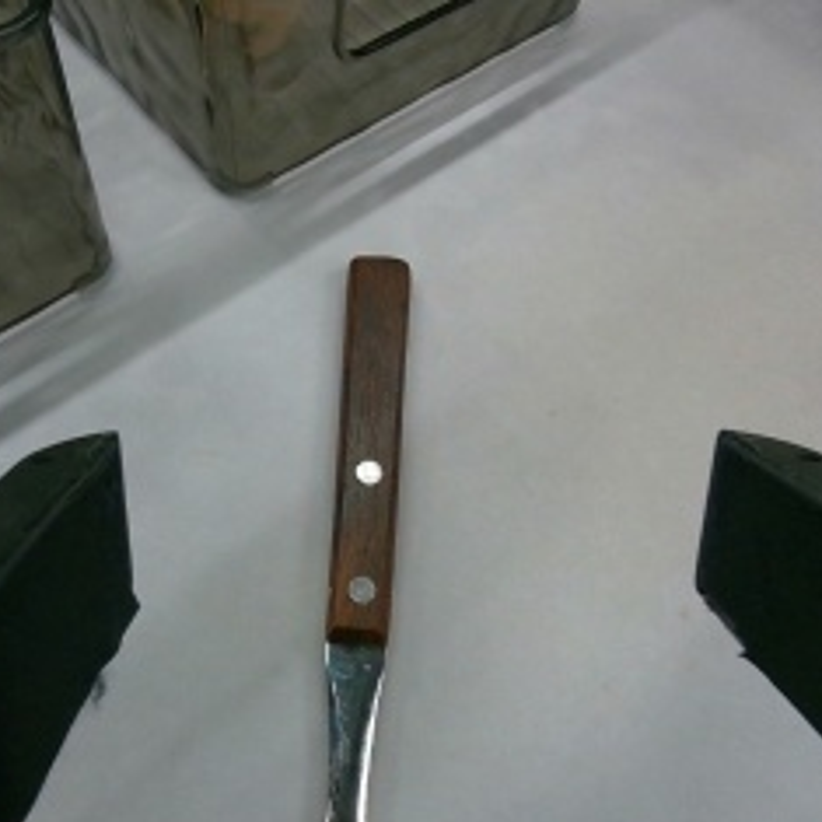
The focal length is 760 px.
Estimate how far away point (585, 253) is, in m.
0.217
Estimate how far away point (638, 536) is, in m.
0.181
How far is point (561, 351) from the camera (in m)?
0.202
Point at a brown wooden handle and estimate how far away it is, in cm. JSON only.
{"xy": [358, 606], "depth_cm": 16.0}
